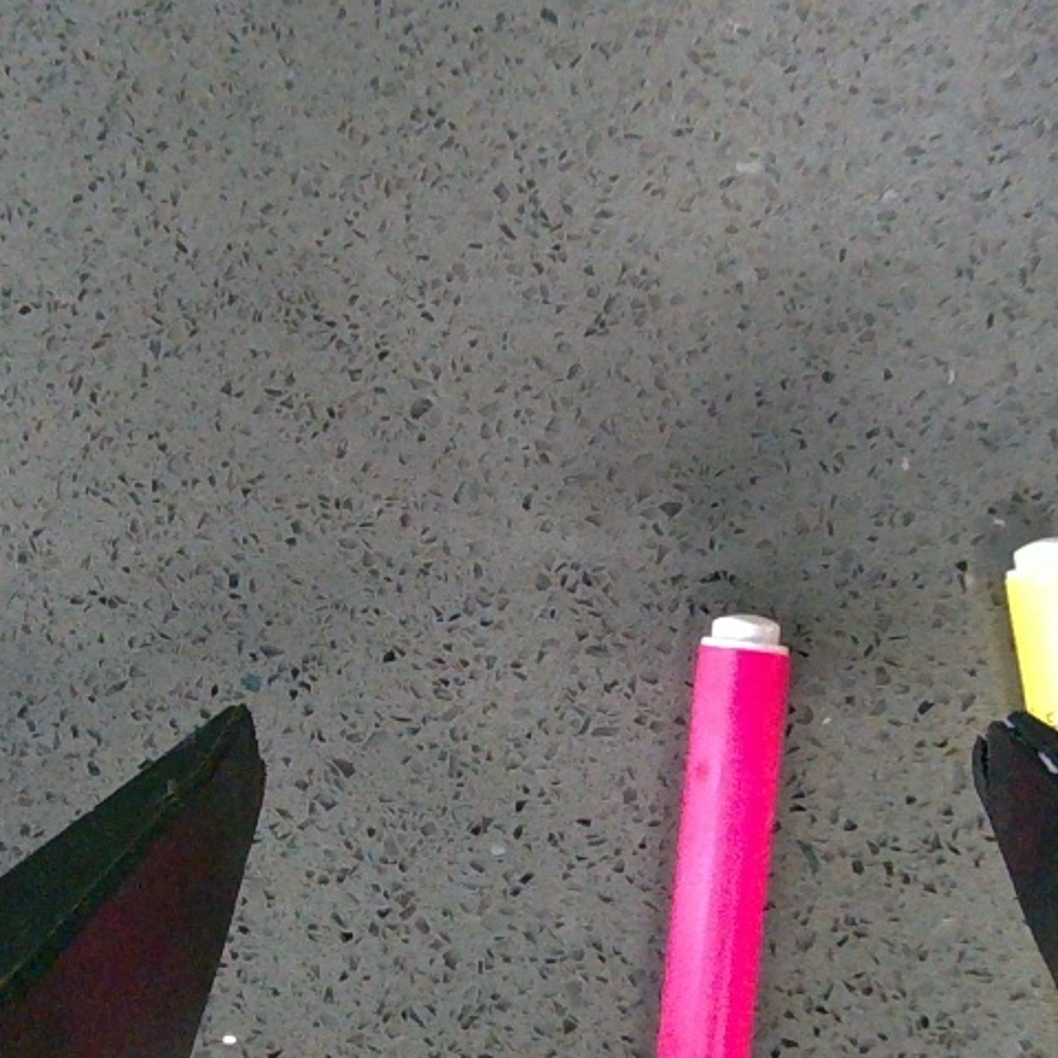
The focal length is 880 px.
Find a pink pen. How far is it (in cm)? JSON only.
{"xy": [730, 860], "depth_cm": 14.5}
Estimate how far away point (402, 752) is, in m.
0.164
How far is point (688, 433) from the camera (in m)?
0.166
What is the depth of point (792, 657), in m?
0.158
